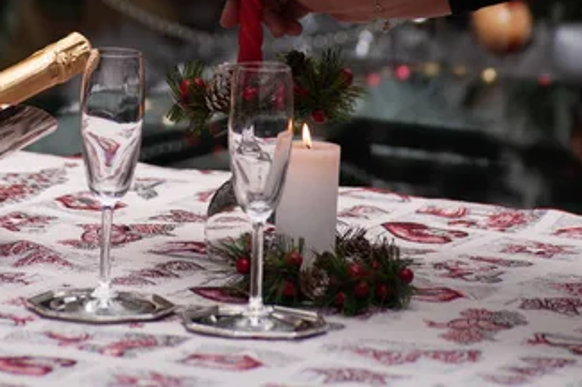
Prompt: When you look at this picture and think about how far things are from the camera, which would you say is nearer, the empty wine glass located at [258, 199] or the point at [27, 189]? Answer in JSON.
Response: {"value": "empty wine glass located at [258, 199]"}

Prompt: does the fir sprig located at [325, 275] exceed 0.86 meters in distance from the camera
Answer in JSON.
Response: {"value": true}

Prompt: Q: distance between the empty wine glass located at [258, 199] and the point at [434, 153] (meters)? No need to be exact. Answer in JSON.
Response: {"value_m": 0.8}

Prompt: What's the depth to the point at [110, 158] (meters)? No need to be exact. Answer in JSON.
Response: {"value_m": 2.0}

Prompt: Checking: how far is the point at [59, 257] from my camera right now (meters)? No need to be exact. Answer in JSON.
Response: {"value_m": 2.2}

